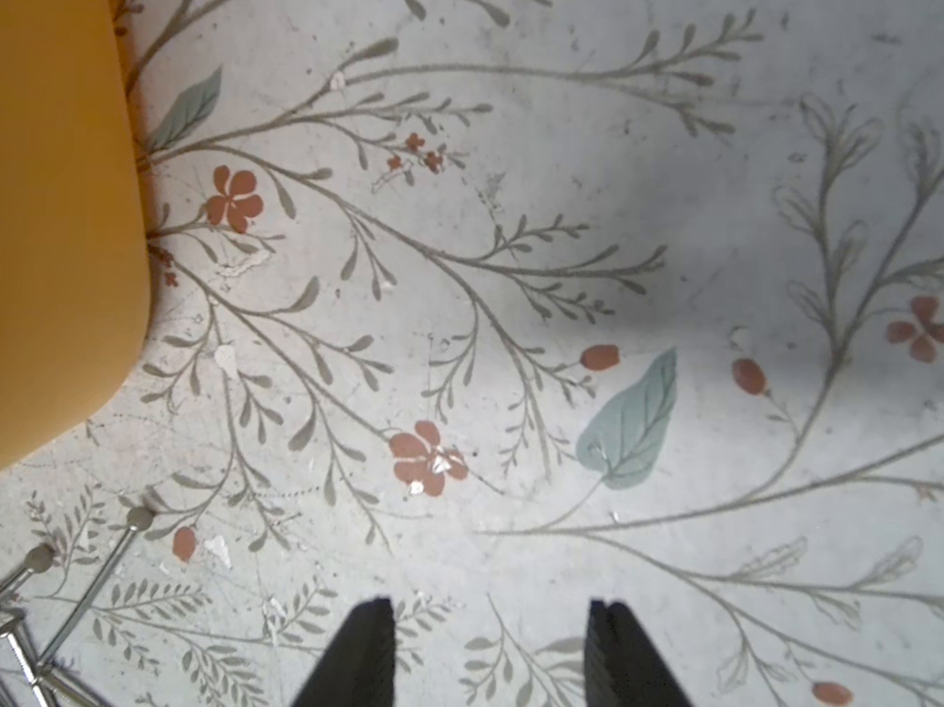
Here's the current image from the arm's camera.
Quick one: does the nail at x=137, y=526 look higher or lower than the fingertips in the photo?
The nail at x=137, y=526 is higher in the photo.
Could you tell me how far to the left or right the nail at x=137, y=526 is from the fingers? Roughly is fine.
In the left-right direction, the nail at x=137, y=526 is displaced from the claw by 11 centimeters to the left.
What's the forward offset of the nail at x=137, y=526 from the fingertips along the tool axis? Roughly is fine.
Looking down the gripper's axis, the fingertips are behind the nail at x=137, y=526 by 7 centimeters.
